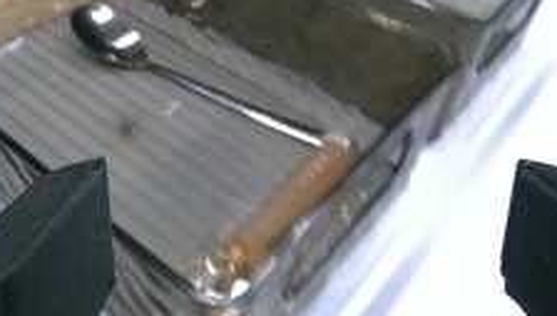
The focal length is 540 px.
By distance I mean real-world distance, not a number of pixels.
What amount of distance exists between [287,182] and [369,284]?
5.7cm

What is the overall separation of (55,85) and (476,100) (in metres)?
0.246

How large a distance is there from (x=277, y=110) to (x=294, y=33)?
4.6cm

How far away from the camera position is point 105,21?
320mm

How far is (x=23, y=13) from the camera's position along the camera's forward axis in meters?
0.331

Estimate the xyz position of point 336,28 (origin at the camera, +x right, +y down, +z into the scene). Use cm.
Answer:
(2.8, -6.2, 25.9)

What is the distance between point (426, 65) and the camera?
0.237 m

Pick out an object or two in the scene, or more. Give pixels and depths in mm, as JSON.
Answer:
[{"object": "spoon", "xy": [195, 88], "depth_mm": 310}]

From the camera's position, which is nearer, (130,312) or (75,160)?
(130,312)

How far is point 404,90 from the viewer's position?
0.254 m

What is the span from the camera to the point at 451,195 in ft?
0.903

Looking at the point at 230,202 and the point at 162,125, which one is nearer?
the point at 230,202

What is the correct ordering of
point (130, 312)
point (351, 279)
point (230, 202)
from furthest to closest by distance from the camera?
point (230, 202), point (351, 279), point (130, 312)

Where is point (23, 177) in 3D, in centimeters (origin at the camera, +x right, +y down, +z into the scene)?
(-8.5, 0.7, 17.7)

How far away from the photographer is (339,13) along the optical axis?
25.2cm

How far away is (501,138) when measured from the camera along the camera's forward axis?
309mm

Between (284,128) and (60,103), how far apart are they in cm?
12.3

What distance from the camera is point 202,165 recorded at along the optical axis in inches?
10.66
